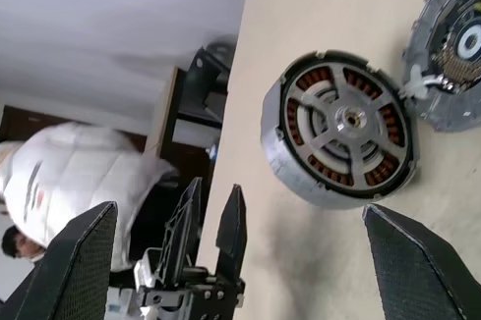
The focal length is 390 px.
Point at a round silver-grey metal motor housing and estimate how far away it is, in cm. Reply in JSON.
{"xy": [340, 141], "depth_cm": 19.7}
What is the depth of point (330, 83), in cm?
20.4
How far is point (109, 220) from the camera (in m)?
0.10
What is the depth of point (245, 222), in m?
0.28
